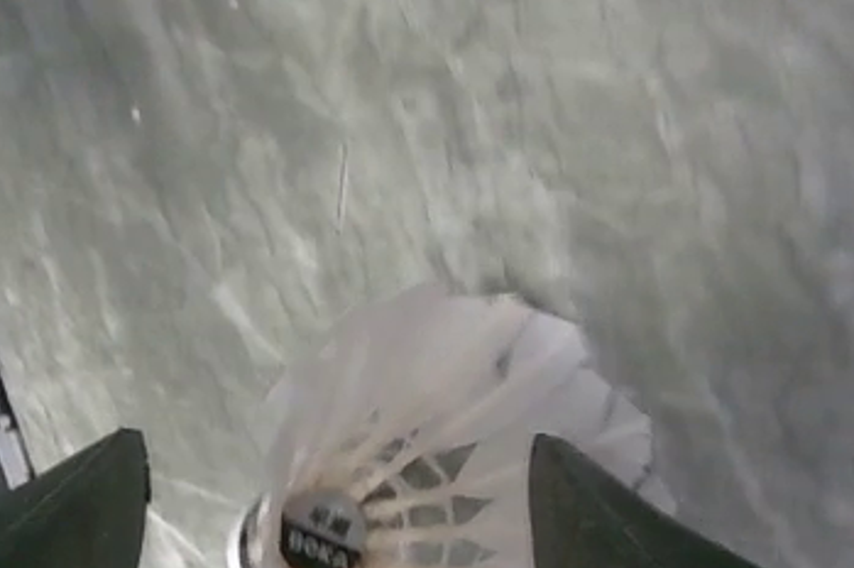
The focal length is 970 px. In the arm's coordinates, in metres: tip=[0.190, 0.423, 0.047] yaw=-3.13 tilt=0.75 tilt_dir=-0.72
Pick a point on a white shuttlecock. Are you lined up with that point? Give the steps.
White shuttlecock: at (382, 539)
Going straight down, the gripper lands at: (389, 419)
Gap right in the image: about 0.002 m
Gap up in the image: about -0.020 m
Image right, in the arm's axes = (cos(yaw), sin(yaw)) = (cos(-3.13), sin(-3.13)) = (-1.000, -0.012)
Image up, in the arm's axes = (-sin(yaw), cos(yaw)) = (0.012, -1.000)
Move = gap right * image right + gap up * image up = 0.002 * (-1.000, -0.012) + (-0.020) * (0.012, -1.000) = (-0.002, 0.020) m
Target = tip + move = (0.190, 0.423) + (-0.002, 0.020) = (0.188, 0.443) m
Length of the move = sqrt((-0.002)^2 + 0.020^2) = 0.02010 m
Lined up (within 0.02 m)? 0.02010 >= 0.02, so no
